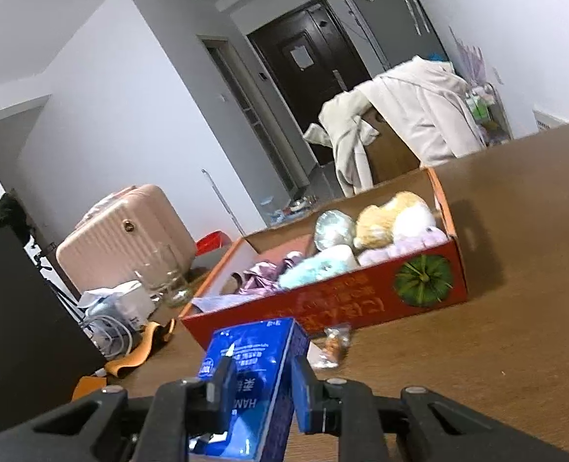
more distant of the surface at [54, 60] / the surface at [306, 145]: The surface at [306, 145]
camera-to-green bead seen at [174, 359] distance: No green bead in view
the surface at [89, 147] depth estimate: 3.2 m
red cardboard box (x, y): [361, 306]
